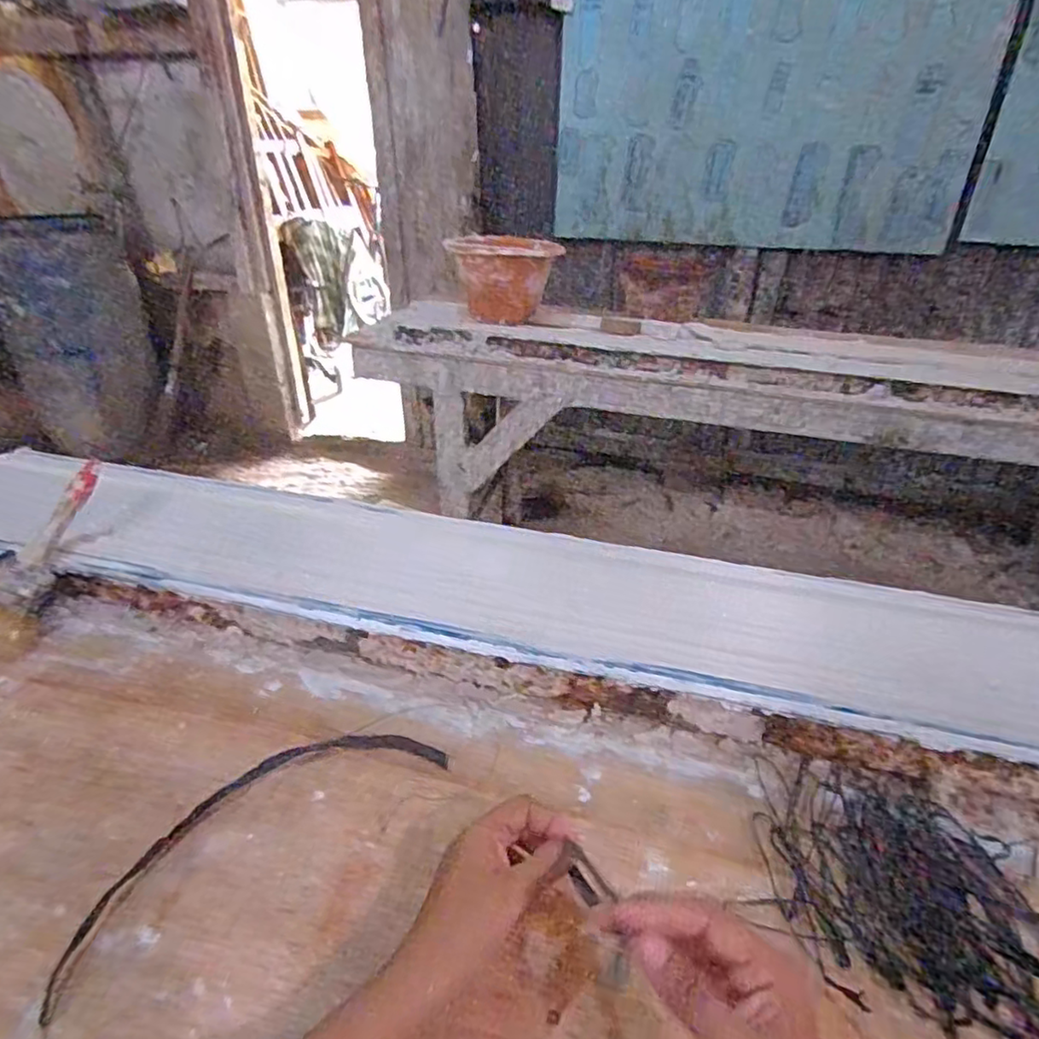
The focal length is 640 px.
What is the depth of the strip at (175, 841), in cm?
46.1
